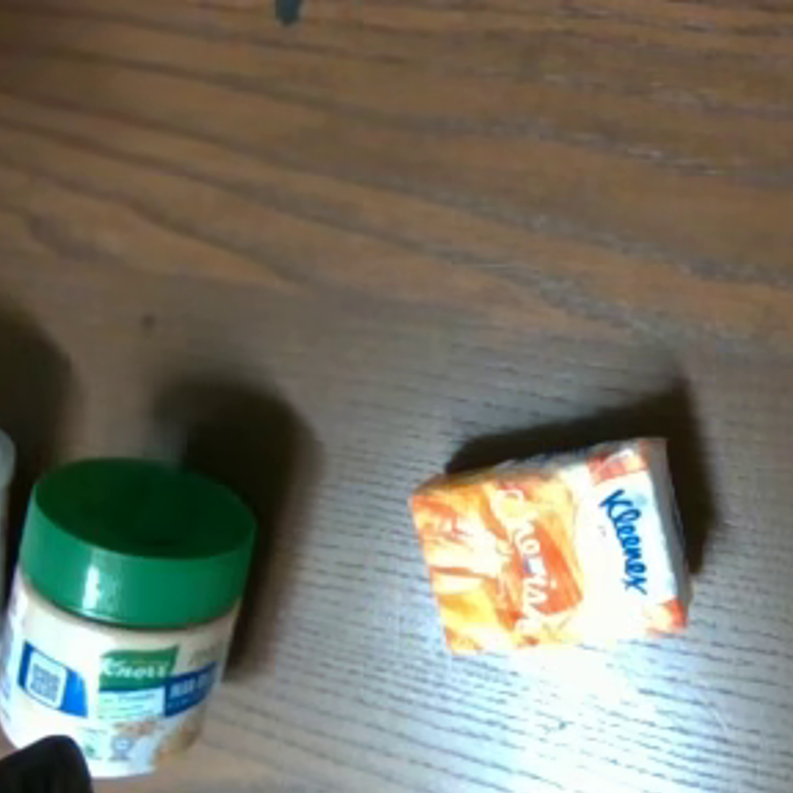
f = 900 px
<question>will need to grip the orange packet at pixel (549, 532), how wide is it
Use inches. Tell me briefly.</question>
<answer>It measures about 2.0 inches.</answer>
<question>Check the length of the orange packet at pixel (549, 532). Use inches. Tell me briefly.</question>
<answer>Around 2.9 inches long.</answer>
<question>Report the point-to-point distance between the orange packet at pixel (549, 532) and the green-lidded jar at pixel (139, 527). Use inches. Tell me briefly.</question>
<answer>Roughly 4.8 inches in a straight line.</answer>
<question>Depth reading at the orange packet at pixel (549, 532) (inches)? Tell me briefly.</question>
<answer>About 9.7 inches.</answer>
